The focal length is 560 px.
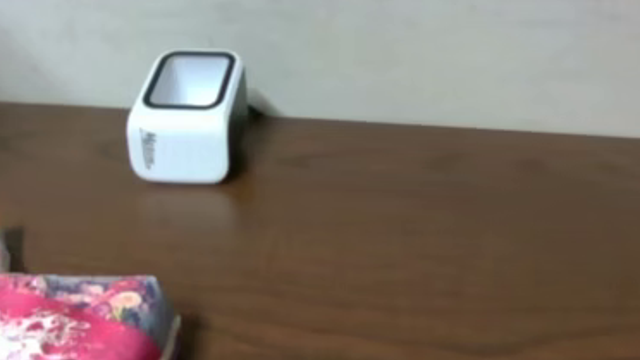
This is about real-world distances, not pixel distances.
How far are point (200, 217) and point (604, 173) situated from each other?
1.203ft

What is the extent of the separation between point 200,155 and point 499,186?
26.3 cm

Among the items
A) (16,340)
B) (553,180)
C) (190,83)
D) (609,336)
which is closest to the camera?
(16,340)

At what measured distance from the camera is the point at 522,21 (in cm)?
54.5

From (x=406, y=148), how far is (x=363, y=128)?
65 millimetres

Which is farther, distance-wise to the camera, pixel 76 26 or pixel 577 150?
pixel 76 26

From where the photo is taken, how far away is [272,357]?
32.3cm

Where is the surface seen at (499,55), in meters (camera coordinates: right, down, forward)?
(0.185, -0.127, 0.564)

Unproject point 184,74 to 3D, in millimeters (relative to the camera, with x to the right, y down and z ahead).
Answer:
(-124, -97, 534)

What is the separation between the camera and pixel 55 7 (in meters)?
0.632

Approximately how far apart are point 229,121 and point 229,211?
8.0cm

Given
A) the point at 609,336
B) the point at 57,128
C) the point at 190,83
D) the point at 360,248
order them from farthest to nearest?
1. the point at 57,128
2. the point at 190,83
3. the point at 360,248
4. the point at 609,336

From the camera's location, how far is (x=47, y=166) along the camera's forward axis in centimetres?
54.7

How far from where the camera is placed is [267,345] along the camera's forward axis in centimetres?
33.2

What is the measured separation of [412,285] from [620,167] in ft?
0.905

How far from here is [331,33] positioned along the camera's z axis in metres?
0.588

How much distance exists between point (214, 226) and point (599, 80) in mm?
410

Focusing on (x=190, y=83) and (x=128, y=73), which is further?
(x=128, y=73)

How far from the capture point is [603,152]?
1.780ft

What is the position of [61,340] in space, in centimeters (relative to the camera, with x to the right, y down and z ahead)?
(-11.4, 7.1, 25.3)

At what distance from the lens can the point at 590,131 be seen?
583 millimetres

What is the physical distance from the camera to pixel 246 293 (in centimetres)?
37.4
